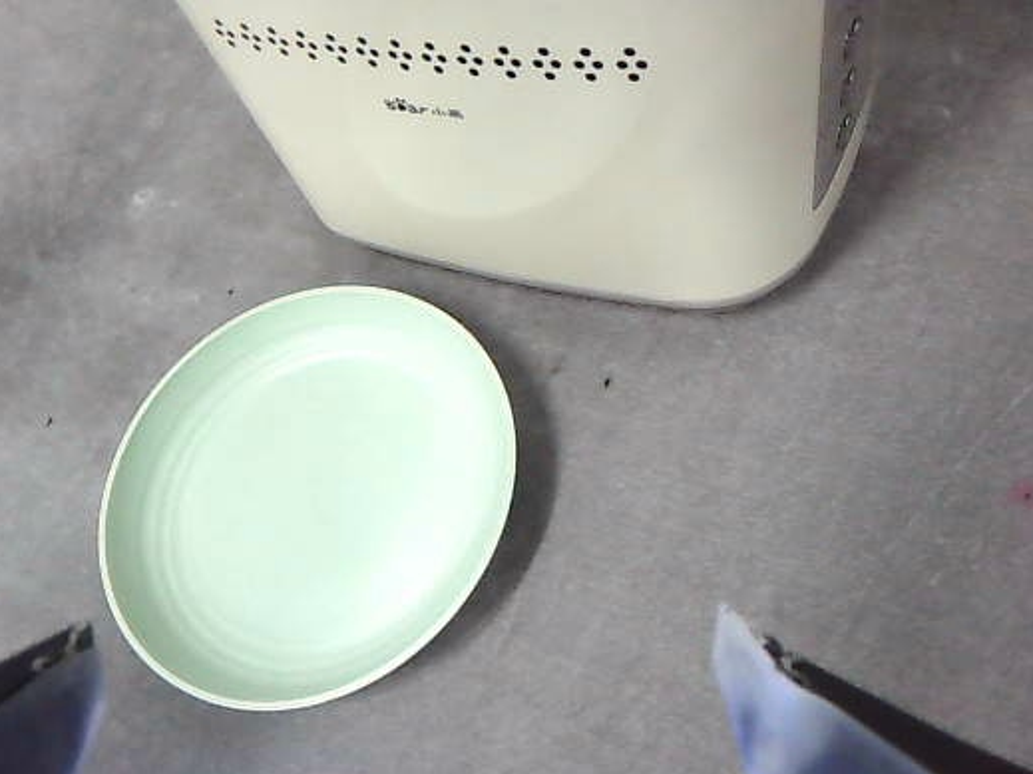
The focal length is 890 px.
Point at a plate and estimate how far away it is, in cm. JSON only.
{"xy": [307, 496], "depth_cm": 41.3}
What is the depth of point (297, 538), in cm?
40.6
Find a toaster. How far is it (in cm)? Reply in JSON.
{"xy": [562, 140], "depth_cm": 30.5}
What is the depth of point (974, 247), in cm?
36.1
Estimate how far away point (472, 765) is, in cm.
34.7
